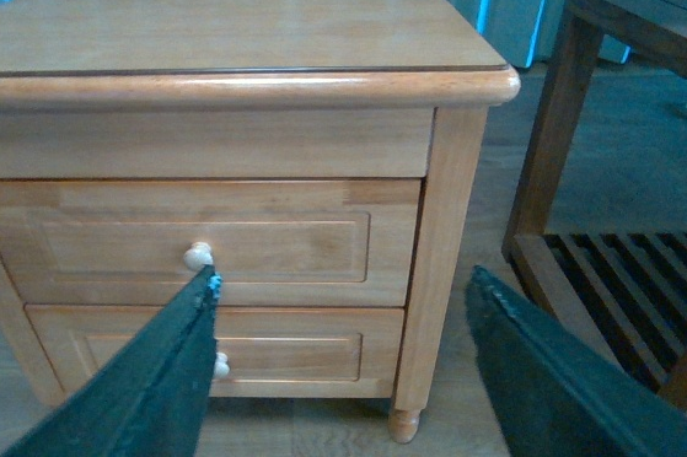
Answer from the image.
Input: Turning the image 90 degrees counterclockwise, in which half would the round knob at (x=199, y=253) land, top or bottom?
Output: Bottom
Input: Scanning this image left to right, as in English, would you reach the round knob before or after the centre?
Output: Before
